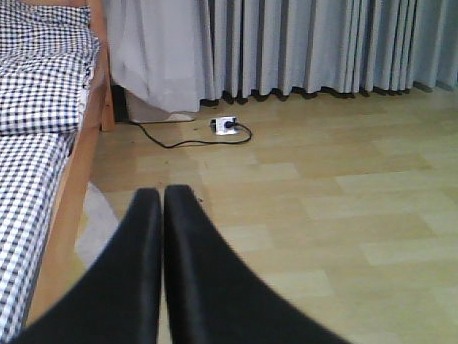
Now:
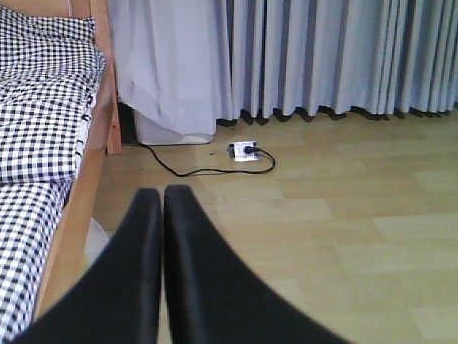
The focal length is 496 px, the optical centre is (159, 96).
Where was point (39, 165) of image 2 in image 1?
[49, 118]
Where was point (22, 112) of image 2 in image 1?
[32, 78]
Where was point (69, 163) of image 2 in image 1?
[73, 117]
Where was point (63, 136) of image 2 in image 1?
[68, 96]
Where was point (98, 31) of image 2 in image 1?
[93, 18]
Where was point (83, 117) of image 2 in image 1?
[83, 85]
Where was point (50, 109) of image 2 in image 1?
[56, 76]
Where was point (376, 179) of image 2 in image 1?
[340, 147]
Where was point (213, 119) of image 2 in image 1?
[197, 98]
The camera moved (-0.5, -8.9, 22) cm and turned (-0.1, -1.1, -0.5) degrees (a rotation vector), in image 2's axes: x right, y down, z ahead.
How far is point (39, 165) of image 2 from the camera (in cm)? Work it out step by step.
Match in image 1: (49, 118)
Lens distortion: small
With the camera's turn undone = (49, 118) rotated by (0.1, 1.1, 0.5) degrees = (59, 116)
Shift in y = 116 − 165 = -49 px
Pixels from centre = 116 − 96 = 20 px
Depth = (focal length × move down − pixels from centre × move ahead) ÷ shift = (496 × (-8.9) − 20 × 22) ÷ (-49) = (-4414.4 − 440) ÷ (-49) = -4854.4 ÷ (-49) = 99.1 cm
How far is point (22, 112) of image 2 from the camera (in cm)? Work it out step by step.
Match in image 1: (32, 78)
Lens distortion: small
With the camera's turn undone = (32, 78) rotated by (0.1, 1.1, 0.5) degrees = (42, 76)
Shift in y = 76 − 112 = -36 px
Pixels from centre = 76 − 96 = -20 px
Depth = (focal length × move down − pixels from centre × move ahead) ÷ shift = (496 × (-8.9) − (-20) × 22) ÷ (-36) = (-4414.4 − (-440)) ÷ (-36) = -3974.4 ÷ (-36) = 110.4 cm
